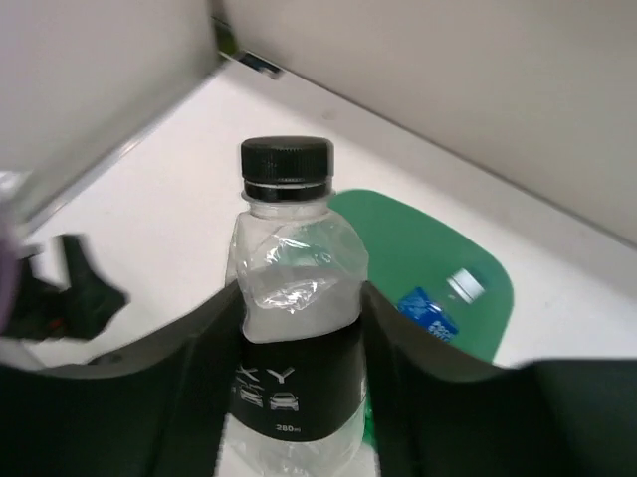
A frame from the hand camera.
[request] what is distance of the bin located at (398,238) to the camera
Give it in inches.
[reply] 16.6
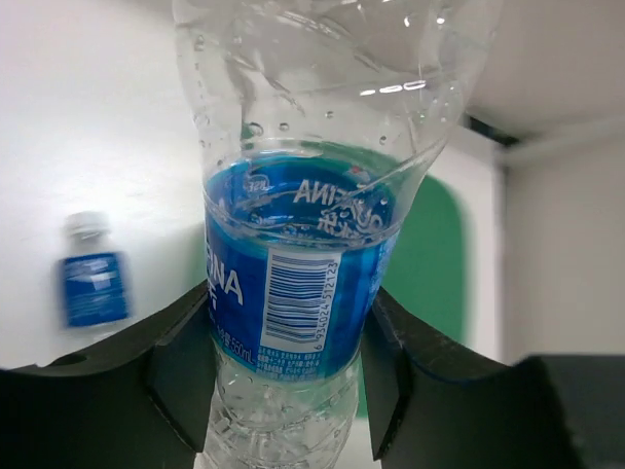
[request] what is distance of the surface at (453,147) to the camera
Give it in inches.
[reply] 32.1
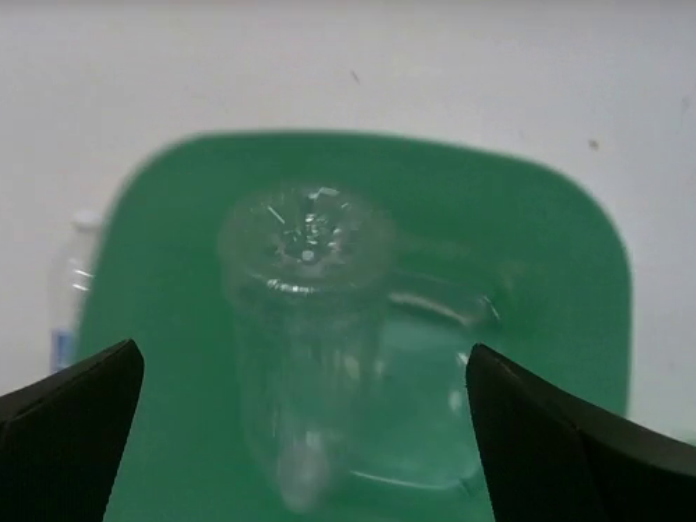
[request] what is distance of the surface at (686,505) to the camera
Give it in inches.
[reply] 2.3
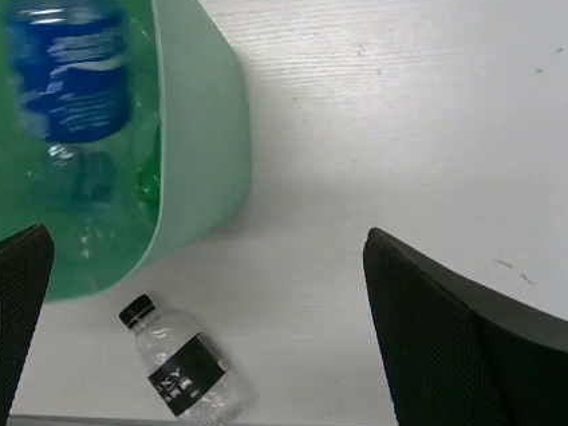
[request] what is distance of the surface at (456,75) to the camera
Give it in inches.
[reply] 17.8
